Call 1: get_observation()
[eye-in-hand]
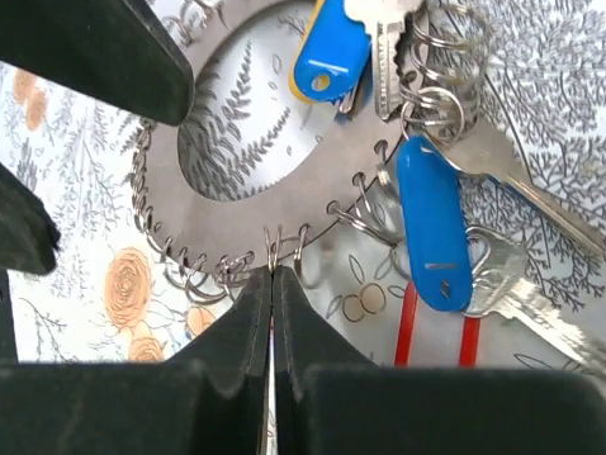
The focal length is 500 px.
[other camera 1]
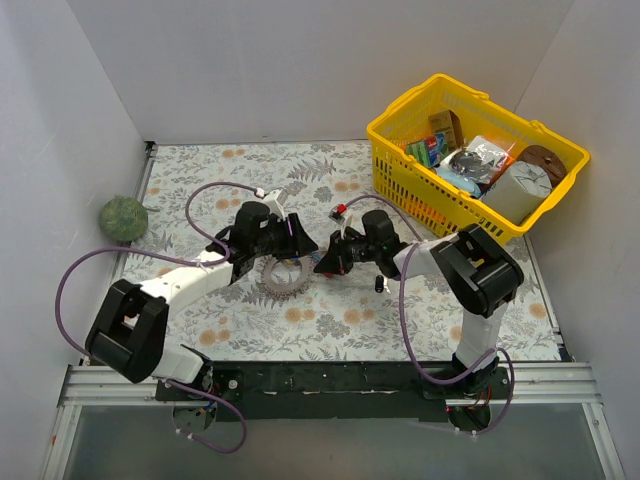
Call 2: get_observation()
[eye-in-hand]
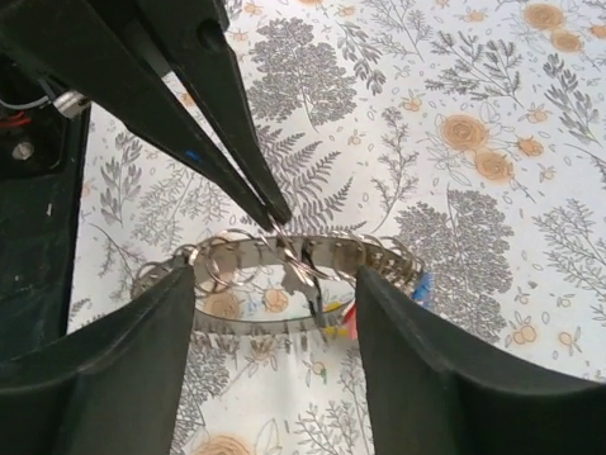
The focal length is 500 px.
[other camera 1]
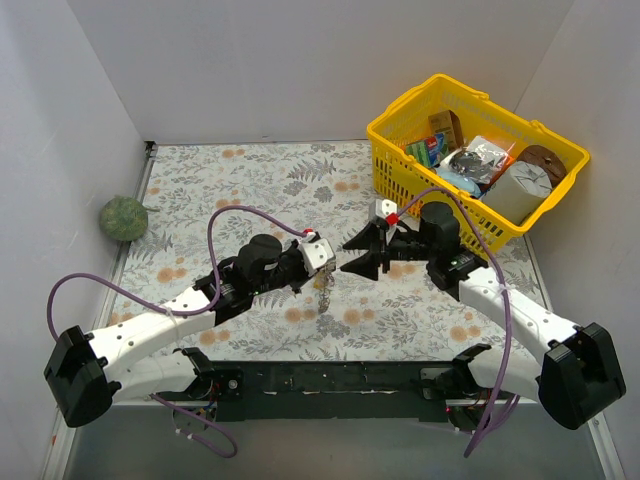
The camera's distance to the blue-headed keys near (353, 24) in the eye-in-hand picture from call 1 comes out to 15.6 cm.
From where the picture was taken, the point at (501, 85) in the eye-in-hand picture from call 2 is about 46.2 cm away.
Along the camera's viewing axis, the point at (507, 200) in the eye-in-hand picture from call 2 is 40.1 cm out.
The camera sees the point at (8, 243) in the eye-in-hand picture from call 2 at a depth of 39.7 cm.
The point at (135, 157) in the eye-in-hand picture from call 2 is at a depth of 43.5 cm.
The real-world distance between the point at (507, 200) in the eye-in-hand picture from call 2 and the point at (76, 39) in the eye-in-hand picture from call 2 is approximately 35.6 cm.
